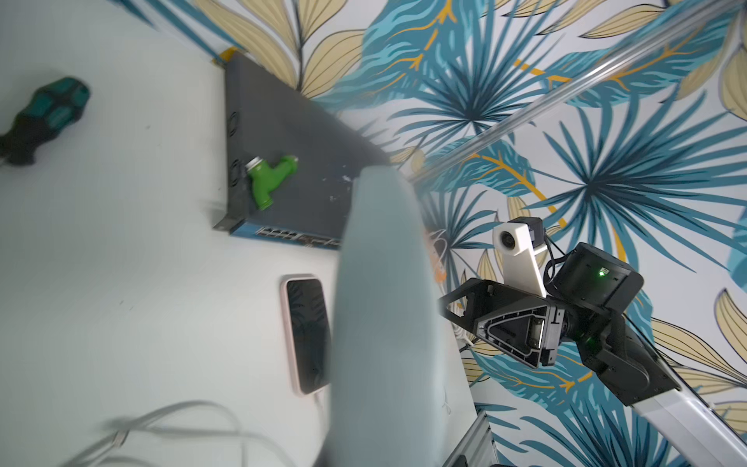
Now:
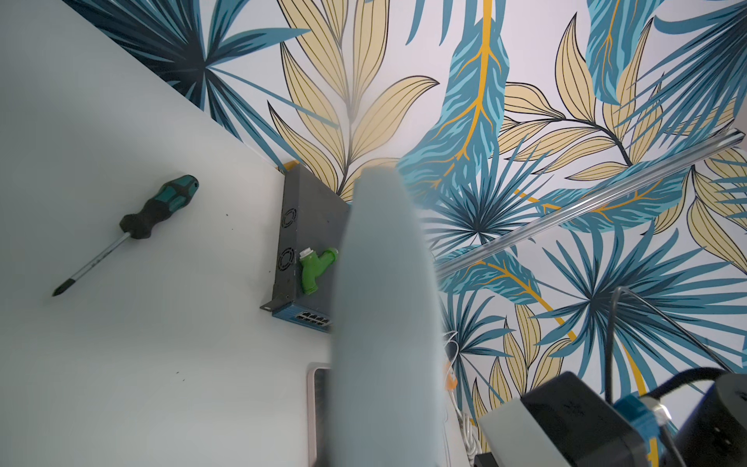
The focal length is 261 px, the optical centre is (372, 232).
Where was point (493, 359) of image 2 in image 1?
[481, 251]
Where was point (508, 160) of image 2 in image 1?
[506, 17]
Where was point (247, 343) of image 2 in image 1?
[202, 265]
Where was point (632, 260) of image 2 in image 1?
[641, 135]
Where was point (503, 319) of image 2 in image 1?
[494, 212]
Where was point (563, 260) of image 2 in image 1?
[565, 144]
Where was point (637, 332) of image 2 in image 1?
[630, 213]
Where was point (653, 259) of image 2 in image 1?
[667, 132]
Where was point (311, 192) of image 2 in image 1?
[255, 88]
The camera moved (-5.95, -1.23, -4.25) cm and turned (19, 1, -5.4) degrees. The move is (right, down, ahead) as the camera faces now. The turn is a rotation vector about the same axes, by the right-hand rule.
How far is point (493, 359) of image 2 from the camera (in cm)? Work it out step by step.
In image 1: (481, 251)
Lens distortion: small, but non-square pixels can throw off triangulation
Depth ≈ 80.7 cm
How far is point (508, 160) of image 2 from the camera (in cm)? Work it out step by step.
In image 1: (506, 17)
Lens distortion: small, but non-square pixels can throw off triangulation
Depth ≈ 66.2 cm
